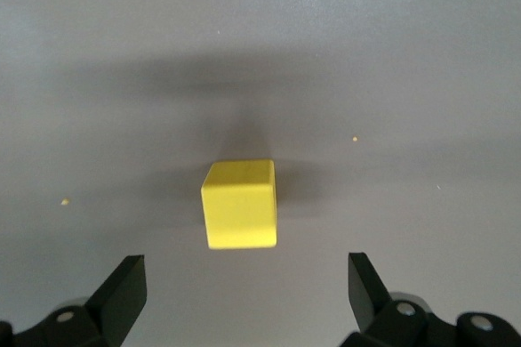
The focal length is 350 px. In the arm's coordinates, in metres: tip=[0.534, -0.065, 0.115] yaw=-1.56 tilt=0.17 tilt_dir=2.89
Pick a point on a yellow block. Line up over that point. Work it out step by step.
Yellow block: at (240, 204)
Where the gripper would land: (257, 193)
Offset right in the image ≈ -0.012 m
Offset up in the image ≈ -0.008 m
Image right, in the arm's axes = (cos(yaw), sin(yaw)) = (cos(-1.56), sin(-1.56)) = (0.011, -1.000)
Image up, in the arm's axes = (-sin(yaw), cos(yaw)) = (1.000, 0.011)
Move = offset right × image right + offset up × image up = -0.012 × (0.011, -1.000) + (-0.008) × (1.000, 0.011) = (-0.008, 0.012) m
New position = tip + move = (0.534, -0.065) + (-0.008, 0.012) = (0.526, -0.053) m
Distance to move = √((-0.008)² + 0.012²) = 0.014 m
Already lined up (within 0.02 m)? 0.014 < 0.02, so yes
